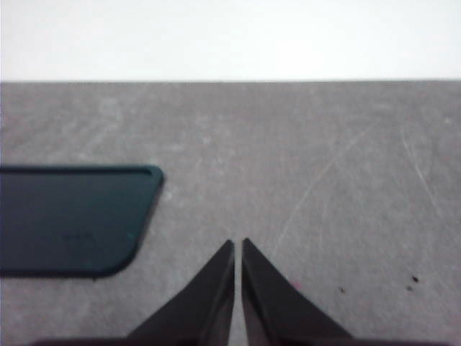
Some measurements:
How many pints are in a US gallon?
8 pints

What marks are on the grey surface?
It has faint, light scratch-like lines and a few small dark spots.

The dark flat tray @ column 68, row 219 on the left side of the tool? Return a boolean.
true

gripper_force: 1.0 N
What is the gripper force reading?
1.0 N

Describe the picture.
A dark, flat tray-like object with rounded corners sits at the left of a scuffed grey surface, with dark gripper fingers at the bottom and a bright white area along the top.

